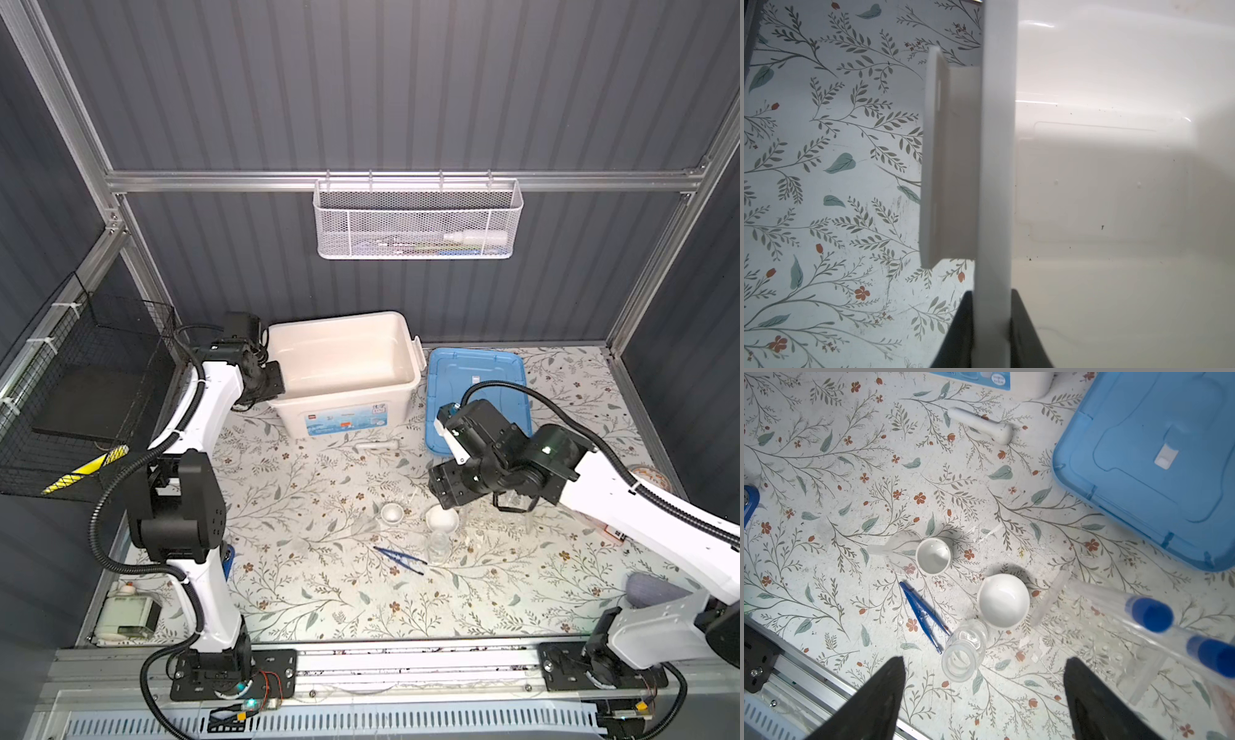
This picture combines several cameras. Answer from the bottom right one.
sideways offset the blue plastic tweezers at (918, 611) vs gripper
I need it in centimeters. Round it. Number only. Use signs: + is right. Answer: -9
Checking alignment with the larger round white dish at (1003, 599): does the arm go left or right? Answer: right
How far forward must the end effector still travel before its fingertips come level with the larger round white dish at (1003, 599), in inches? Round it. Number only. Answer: 6
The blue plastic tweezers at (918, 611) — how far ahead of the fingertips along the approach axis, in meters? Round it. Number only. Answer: 0.16
